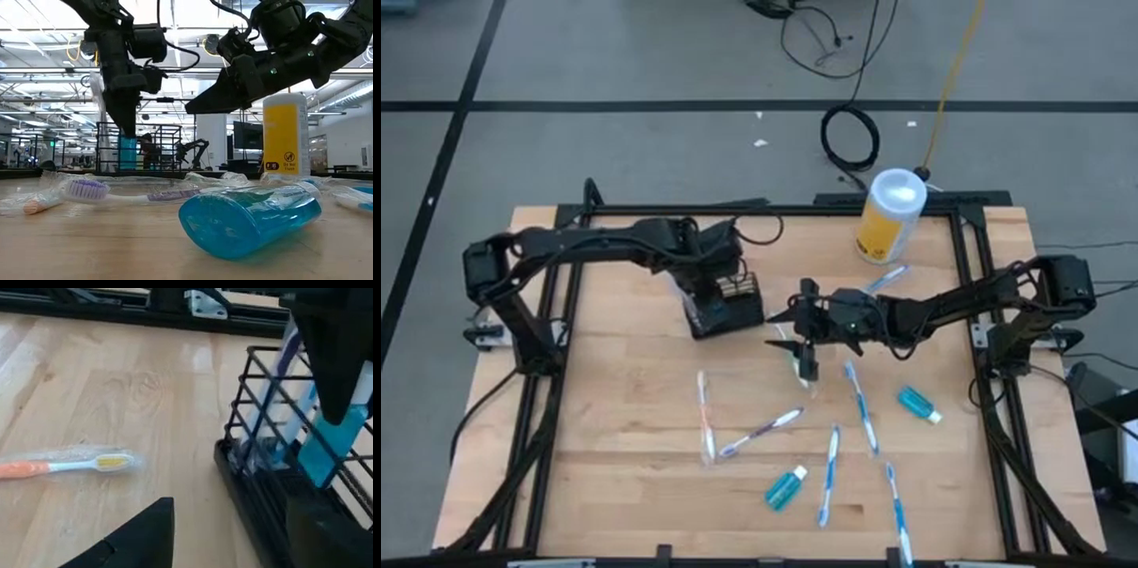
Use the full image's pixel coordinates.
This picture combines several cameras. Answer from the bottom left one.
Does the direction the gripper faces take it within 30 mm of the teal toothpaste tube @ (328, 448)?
no

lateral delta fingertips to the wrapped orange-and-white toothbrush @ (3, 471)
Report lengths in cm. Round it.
left: 16 cm

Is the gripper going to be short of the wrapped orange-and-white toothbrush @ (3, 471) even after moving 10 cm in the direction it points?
yes

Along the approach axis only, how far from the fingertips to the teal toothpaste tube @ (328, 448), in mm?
105 mm

